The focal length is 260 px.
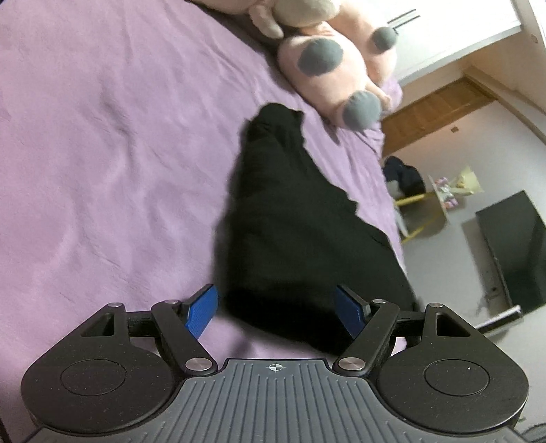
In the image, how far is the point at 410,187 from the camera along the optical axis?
2.122 m

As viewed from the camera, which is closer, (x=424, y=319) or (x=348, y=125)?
(x=424, y=319)

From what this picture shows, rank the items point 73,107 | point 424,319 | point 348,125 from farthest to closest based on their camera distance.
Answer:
1. point 348,125
2. point 73,107
3. point 424,319

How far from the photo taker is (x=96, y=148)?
156 millimetres

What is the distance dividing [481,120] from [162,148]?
3.421 meters

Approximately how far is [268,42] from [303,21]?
115mm

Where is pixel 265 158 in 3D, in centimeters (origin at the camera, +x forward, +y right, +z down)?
(26.0, -0.7, -6.4)

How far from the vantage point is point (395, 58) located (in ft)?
2.033

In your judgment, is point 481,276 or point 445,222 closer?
point 481,276

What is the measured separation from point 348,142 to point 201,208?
62.7cm

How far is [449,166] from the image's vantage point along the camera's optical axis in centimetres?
225.6

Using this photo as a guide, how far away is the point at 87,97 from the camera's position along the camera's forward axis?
160mm

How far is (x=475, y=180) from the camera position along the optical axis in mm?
1693

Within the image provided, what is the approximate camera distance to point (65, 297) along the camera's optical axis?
104mm

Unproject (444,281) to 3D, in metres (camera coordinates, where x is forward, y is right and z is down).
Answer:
(1.700, 1.364, 0.467)

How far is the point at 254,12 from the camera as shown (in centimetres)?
43.2

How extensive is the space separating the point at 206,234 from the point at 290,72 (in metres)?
0.486

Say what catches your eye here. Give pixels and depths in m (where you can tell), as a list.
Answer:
- pink plush toy [340,63]
- purple bedspread [101,164]: 0.155 m
- black garment [295,233]
